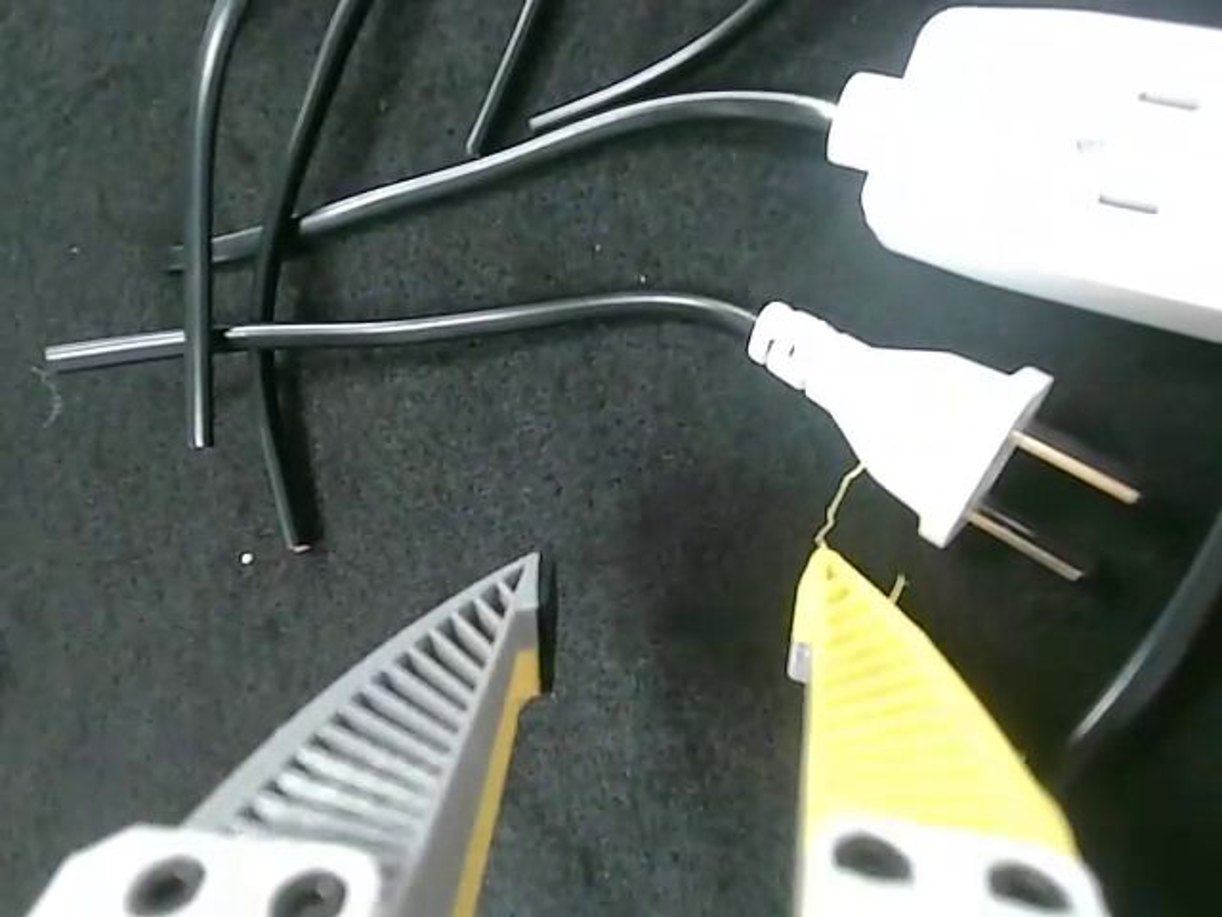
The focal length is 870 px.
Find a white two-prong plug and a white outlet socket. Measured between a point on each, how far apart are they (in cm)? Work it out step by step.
White two-prong plug: at (917, 419), depth ≈ 11.2 cm
White outlet socket: at (1070, 153), depth ≈ 10.2 cm
Difference in the image plane ≈ 3.4 cm
Depth difference = 11.2 − 10.2 = 1.0 cm
Distance = √(difference in the image plane² + depth difference²) = √(3.4² + 1.0²) = 3.5 cm
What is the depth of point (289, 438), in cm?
16.3
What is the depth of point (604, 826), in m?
0.14
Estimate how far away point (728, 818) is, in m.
0.13
